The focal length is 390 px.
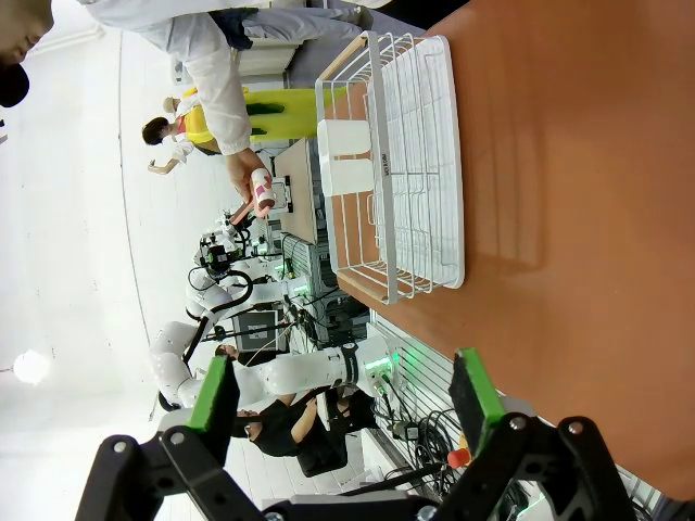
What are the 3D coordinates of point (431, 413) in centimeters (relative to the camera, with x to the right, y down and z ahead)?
(21.4, 37.2, 94.8)

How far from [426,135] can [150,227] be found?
4.147m

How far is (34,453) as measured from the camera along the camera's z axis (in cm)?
302.6

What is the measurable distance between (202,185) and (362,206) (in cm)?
363.3

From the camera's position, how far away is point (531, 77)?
0.421 m

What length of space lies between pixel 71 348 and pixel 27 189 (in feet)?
6.568

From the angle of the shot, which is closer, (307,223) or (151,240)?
(307,223)

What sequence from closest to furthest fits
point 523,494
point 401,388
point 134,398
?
point 523,494, point 401,388, point 134,398

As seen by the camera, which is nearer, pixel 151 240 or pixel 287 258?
pixel 287 258

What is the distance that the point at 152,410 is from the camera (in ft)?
13.330

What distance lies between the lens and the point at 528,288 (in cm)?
49.9

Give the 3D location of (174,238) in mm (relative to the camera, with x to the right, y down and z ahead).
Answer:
(-1980, -341, 4174)

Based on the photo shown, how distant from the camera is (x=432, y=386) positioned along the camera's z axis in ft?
3.191

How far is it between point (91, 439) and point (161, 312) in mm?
1753

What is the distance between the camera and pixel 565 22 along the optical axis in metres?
0.342

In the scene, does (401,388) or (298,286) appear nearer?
(401,388)

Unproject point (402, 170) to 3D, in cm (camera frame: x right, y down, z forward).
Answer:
(11.2, -20.1, 79.1)

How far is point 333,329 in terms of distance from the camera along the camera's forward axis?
7.828 ft

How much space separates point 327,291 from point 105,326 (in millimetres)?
3345

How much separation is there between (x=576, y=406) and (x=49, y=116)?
17.154 ft

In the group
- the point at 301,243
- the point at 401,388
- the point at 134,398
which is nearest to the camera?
the point at 401,388

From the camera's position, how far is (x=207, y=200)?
424.0 centimetres

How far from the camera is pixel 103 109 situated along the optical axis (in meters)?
3.655
